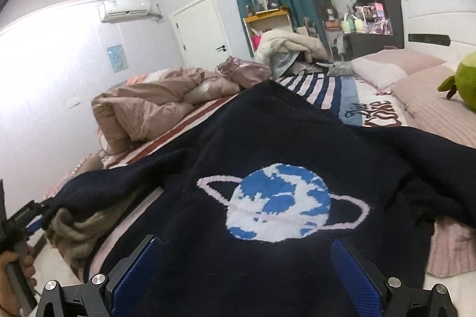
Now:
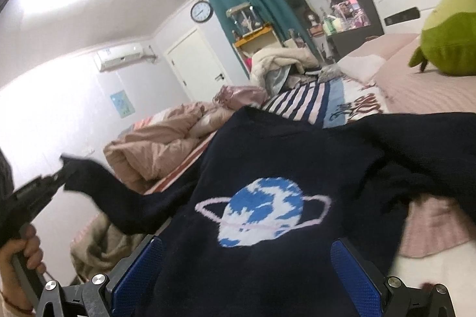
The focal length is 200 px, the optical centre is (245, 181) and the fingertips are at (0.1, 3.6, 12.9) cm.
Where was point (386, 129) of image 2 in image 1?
[417, 146]
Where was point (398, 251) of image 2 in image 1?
[425, 268]
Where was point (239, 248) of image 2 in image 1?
[259, 243]
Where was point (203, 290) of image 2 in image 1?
[210, 290]
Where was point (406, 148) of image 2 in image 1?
[439, 171]
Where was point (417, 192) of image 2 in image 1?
[442, 215]
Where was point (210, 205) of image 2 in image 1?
[216, 183]
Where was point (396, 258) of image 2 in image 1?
[421, 274]
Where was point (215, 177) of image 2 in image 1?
[224, 152]
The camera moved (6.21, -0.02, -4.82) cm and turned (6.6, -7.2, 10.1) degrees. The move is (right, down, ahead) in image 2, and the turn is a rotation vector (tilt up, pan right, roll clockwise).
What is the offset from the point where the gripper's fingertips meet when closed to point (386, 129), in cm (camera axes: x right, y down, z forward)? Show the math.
Match in image 1: (417, 146)
Lens distortion: too large to triangulate
Depth by eye ≈ 21.2 cm
Right of the camera ≈ 18.8 cm
Down from the camera ≈ -6.9 cm
From the fingertips = (right, down, depth) − fingertips = (18.8, -6.9, 21.2) − (0.1, 3.6, 12.9) = (18.7, -10.5, 8.3) cm
Would closing now pinch that exact spot? no
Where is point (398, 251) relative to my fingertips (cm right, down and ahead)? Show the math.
Match in image 1: (425, 268)
Lens distortion: too large to triangulate
Depth by eye ≈ 14.2 cm
Right of the camera ≈ 14.7 cm
Down from the camera ≈ 6.7 cm
From the fingertips = (right, down, depth) − fingertips = (14.7, 6.7, 14.2) − (0.1, 3.6, 12.9) = (14.6, 3.1, 1.3) cm
Would closing now pinch that exact spot? no
